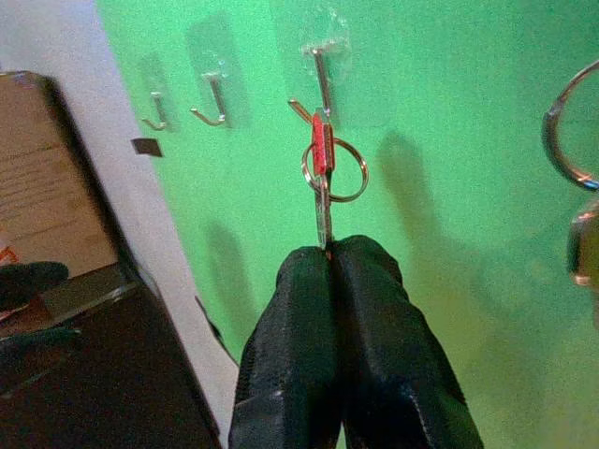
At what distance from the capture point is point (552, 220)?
0.099 meters

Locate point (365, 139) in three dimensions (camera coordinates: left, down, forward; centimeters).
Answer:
(-2.5, -3.0, 14.3)

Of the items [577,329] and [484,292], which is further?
[484,292]

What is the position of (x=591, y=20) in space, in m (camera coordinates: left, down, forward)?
(-0.060, -0.041, 0.078)

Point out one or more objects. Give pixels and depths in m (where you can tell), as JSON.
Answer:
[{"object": "key", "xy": [322, 211], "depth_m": 0.108}, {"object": "ring", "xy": [345, 170]}]

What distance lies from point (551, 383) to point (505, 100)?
3.58 inches

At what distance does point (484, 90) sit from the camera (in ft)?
0.333

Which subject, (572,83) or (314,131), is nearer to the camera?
(572,83)

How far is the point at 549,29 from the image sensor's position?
8.4 cm

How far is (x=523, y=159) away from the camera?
0.327ft

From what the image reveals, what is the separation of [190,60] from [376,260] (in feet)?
0.672

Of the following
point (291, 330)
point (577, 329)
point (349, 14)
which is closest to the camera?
point (291, 330)

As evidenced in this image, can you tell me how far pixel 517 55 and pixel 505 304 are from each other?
0.076 m

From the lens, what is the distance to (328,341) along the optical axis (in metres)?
0.063

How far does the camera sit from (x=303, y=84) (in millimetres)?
158

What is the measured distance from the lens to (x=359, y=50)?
0.129 meters

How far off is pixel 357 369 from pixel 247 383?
0.059ft

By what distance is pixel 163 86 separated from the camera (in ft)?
0.969
